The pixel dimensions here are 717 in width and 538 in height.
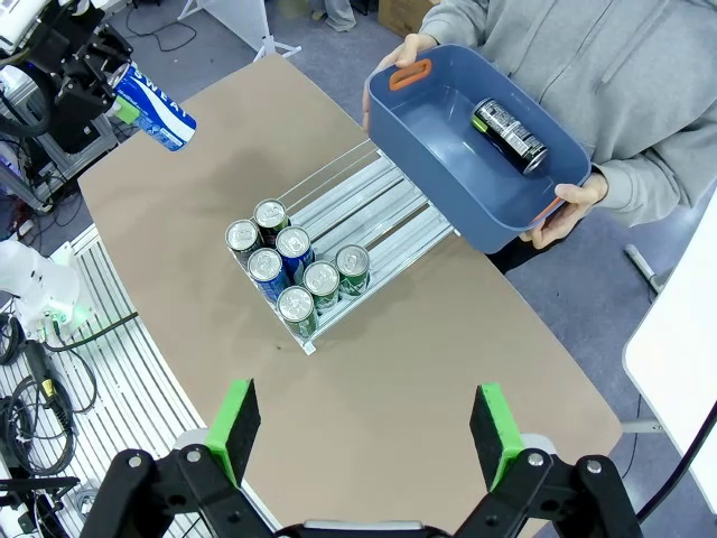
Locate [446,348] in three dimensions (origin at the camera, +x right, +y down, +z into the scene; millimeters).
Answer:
(156, 119, 692)

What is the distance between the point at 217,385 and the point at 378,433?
28.8 centimetres

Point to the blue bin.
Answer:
(443, 168)

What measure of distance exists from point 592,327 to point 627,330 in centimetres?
22.9

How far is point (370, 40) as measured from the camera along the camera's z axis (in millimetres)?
2087

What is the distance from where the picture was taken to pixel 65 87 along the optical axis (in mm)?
299

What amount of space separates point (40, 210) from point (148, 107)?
1.863 m

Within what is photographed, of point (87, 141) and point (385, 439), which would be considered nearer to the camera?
point (385, 439)

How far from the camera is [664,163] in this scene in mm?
497

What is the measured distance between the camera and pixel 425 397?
2.180 feet

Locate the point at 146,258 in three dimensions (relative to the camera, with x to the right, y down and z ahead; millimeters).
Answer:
(-421, -43, 727)

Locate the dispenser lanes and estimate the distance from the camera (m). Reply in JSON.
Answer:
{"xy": [387, 202], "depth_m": 0.770}

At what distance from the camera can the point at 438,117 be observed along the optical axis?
1.956ft

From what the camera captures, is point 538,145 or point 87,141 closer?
point 538,145

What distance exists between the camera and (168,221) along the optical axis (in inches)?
29.67

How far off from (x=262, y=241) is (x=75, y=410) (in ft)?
2.058

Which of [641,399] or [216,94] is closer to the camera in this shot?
[216,94]

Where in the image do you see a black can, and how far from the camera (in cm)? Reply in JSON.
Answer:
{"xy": [510, 135], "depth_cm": 51.5}

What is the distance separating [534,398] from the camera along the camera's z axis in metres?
0.667

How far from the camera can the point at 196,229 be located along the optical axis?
2.458 ft
